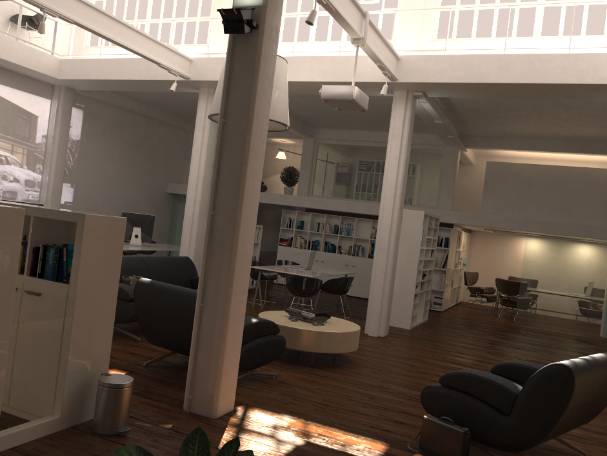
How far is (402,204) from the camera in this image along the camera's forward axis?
11.8 m

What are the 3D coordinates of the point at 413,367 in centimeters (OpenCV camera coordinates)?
(176, 224, 925)

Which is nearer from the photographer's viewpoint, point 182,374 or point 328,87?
point 182,374

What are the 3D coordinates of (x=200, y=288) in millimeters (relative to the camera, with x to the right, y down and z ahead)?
(-1056, 621, 5878)

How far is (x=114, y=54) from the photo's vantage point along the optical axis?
1382 centimetres

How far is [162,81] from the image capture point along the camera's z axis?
43.9 feet

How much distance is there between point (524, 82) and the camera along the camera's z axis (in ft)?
32.9

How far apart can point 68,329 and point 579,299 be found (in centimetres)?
1418

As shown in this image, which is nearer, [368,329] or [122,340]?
[122,340]

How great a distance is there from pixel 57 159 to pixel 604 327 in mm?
15282

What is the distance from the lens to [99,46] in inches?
609

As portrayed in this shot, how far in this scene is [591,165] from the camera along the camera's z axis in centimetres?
1953

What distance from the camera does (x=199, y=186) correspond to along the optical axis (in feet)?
44.2

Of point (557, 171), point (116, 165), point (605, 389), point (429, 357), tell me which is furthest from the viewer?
point (116, 165)

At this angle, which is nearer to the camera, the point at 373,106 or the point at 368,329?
the point at 368,329

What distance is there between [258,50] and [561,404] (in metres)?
4.33

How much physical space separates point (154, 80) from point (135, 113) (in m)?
5.60

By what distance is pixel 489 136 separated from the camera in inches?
669

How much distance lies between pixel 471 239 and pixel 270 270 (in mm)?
10408

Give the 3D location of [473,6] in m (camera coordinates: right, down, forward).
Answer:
(3.43, -4.48, 11.59)

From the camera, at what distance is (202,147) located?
13.5m

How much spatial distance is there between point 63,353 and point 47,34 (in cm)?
1273

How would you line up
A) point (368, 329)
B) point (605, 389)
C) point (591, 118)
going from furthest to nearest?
point (591, 118) → point (368, 329) → point (605, 389)
